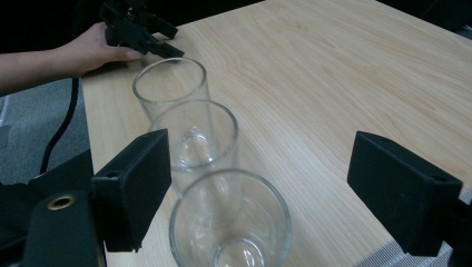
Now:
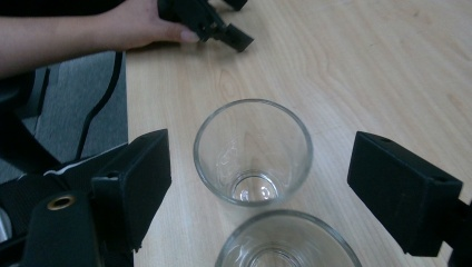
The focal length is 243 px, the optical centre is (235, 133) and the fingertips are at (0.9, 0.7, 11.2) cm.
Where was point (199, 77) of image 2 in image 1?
[146, 83]
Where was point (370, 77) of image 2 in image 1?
[272, 65]
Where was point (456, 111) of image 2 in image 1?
[330, 77]
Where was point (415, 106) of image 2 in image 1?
[303, 77]
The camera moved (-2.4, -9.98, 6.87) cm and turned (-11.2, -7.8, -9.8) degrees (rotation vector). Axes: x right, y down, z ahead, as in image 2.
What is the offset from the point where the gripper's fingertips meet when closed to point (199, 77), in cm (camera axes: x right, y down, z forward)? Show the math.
Match in image 1: (146, 83)
Lens distortion: small
With the camera's turn undone = (146, 83) rotated by (11.2, 7.8, 9.8) degrees = (191, 21)
Disparity in y = 21 − 77 = -56 px
Pixels from centre = 21 − 133 = -112 px
Depth = (focal length × move down − pixels from centre × move ahead) / disparity = (243 × (-9.98) − (-112) × 6.87) / (-56) = (-2425.14 − (-769.44)) / (-56) = -1655.7 / (-56) = 29.6 cm
Right of the camera = (x − centre x) × depth / focal length = (199 − 235) × 29.6 / 243 = -4.4 cm
Down from the camera = (y − centre y) × depth / focal length = (77 − 133) × 29.6 / 243 = -6.8 cm
Offset = (right, down, depth) − fingertips = (-4.4, -6.8, 29.6) − (0.9, 0.7, 11.2) = (-5.3, -7.5, 18.4) cm
Between the fingers? no
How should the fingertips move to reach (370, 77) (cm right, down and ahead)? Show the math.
Match in image 1: (272, 65)
Lens distortion: small
With the camera's turn undone = (272, 65) rotated by (11.2, 7.8, 9.8) degrees = (328, 18)
Disparity in y = 18 − 77 = -59 px
Pixels from centre = 18 − 133 = -115 px
Depth = (focal length × move down − pixels from centre × move ahead) / disparity = (243 × (-9.98) − (-115) × 6.87) / (-59) = (-2425.14 − (-790.05)) / (-59) = -1635.09 / (-59) = 27.7 cm
Right of the camera = (x − centre x) × depth / focal length = (370 − 235) × 27.7 / 243 = 15.4 cm
Down from the camera = (y − centre y) × depth / focal length = (77 − 133) × 27.7 / 243 = -6.4 cm
Offset = (right, down, depth) − fingertips = (15.4, -6.4, 27.7) − (0.9, 0.7, 11.2) = (14.5, -7.1, 16.5) cm
Between the fingers? no
